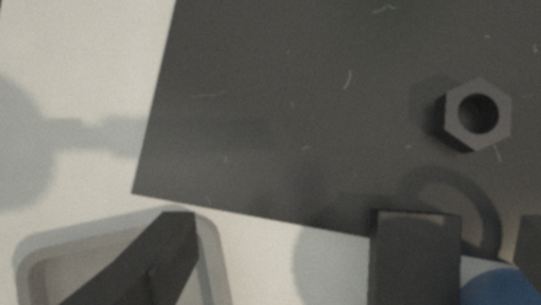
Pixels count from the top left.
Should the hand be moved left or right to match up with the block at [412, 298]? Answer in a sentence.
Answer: The block at [412, 298] is positioned to the gripper's right.
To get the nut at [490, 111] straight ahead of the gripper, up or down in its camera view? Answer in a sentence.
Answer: Seen from the hand camera, aiming at the nut at [490, 111] calls for a shift up.
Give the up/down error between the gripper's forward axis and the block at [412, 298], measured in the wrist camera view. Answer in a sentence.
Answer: Aligning the fingers with the block at [412, 298], as seen in the wrist camera, takes a vertical move of 7.8 centimeters down.
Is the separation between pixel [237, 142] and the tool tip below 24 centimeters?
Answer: yep
